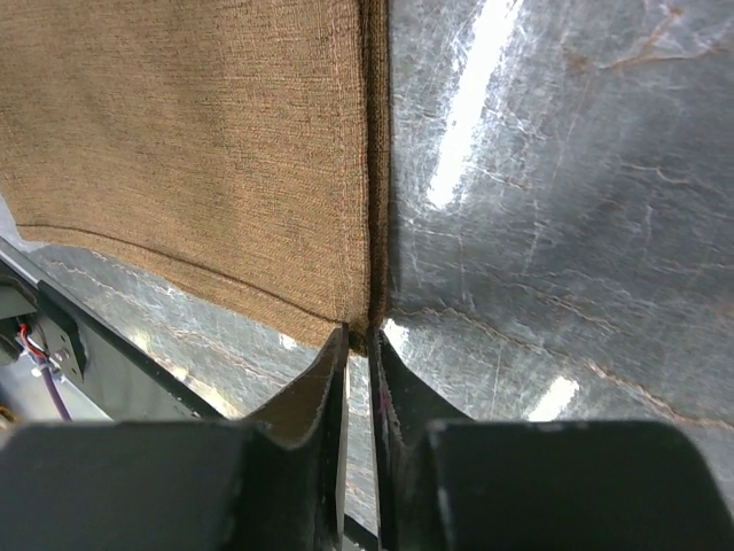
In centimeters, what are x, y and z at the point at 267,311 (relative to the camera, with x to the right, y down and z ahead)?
(-4.0, 1.4, 18.4)

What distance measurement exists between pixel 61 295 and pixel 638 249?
0.381 m

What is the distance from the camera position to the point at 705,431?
0.112 m

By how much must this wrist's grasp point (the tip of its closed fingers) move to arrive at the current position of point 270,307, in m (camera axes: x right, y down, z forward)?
(-0.037, -0.008, 0.033)

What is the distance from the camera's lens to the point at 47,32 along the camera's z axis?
18.1 cm

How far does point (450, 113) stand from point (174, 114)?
0.343ft

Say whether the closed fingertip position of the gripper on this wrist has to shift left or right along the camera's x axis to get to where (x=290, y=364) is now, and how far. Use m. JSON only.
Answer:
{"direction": "left", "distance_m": 0.032}

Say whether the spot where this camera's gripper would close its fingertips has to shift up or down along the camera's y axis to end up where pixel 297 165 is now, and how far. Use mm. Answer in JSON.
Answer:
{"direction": "up", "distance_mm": 55}

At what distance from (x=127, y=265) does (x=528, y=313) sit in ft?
0.712

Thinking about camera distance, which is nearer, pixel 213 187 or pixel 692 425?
pixel 692 425

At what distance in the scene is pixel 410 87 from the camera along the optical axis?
11.3 cm

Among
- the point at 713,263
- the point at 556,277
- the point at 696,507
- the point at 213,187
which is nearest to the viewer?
the point at 696,507

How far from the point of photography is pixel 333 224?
142mm

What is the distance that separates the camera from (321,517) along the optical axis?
0.076 metres

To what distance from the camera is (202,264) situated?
0.196m

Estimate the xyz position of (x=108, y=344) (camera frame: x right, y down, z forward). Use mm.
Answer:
(-187, 50, 324)

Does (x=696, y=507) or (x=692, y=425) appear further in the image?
(x=692, y=425)

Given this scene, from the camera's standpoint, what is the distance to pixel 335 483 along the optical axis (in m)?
0.100

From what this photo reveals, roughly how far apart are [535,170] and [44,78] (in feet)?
0.704

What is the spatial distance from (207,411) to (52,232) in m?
0.140

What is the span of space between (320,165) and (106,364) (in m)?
0.299

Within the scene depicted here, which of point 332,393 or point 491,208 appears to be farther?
point 491,208

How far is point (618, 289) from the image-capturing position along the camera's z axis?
0.108 metres

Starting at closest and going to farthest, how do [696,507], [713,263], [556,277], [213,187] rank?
1. [696,507]
2. [713,263]
3. [556,277]
4. [213,187]

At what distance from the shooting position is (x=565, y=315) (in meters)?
0.118

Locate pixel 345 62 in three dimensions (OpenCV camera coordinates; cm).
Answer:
(-0.5, -5.5, 11.4)

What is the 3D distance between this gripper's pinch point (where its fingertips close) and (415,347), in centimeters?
2.0
